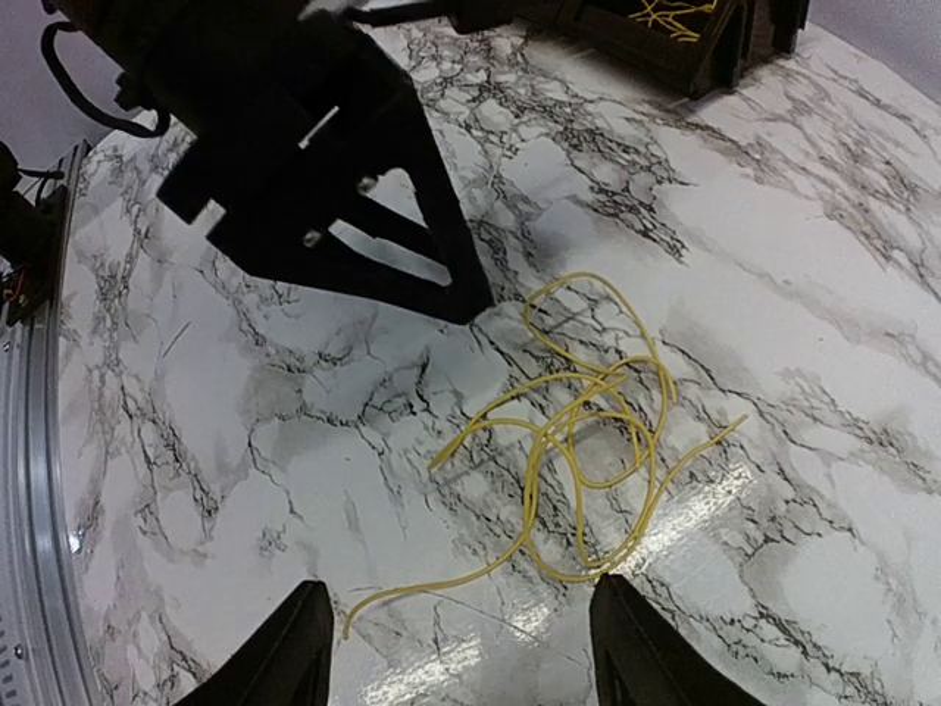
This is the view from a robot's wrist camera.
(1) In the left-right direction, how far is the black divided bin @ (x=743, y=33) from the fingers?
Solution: Right: 17.6 centimetres.
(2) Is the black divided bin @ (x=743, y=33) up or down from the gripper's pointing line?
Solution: Up.
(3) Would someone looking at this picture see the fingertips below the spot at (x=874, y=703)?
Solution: No.
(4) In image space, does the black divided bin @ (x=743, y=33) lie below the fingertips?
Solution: No.
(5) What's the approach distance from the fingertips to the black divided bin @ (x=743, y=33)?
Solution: Around 23.6 centimetres.
